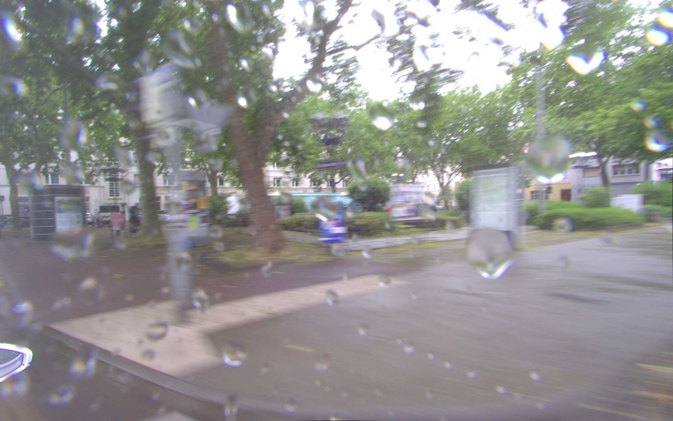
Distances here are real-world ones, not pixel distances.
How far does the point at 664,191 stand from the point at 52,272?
97.5 feet

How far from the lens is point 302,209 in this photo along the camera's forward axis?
27259 millimetres

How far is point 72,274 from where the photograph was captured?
26.3 ft

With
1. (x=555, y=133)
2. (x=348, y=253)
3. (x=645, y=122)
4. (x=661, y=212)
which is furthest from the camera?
(x=555, y=133)

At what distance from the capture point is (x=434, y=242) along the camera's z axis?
12265 millimetres

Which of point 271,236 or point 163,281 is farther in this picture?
point 271,236

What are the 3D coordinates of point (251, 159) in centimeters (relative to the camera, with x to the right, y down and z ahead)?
(-254, -164, 1027)

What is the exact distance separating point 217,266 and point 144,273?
1.68m

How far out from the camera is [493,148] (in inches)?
1967

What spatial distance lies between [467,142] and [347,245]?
42.5m

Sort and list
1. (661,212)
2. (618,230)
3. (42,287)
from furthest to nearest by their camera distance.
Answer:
1. (661,212)
2. (618,230)
3. (42,287)

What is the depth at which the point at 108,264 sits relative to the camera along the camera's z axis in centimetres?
963

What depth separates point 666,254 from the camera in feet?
29.5

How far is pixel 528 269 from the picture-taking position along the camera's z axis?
729cm

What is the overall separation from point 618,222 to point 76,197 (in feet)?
84.3

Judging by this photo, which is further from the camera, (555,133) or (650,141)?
(555,133)

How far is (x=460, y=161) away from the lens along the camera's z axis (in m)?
51.4

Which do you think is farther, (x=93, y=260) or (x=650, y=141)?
(x=650, y=141)

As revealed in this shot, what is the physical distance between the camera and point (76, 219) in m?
17.5

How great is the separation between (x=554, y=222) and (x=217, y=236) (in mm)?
16231

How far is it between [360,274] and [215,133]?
12.5 ft

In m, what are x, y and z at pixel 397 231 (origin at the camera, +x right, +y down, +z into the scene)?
(2.60, 0.61, 14.80)

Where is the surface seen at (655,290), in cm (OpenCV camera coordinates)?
(518, 115, 558)
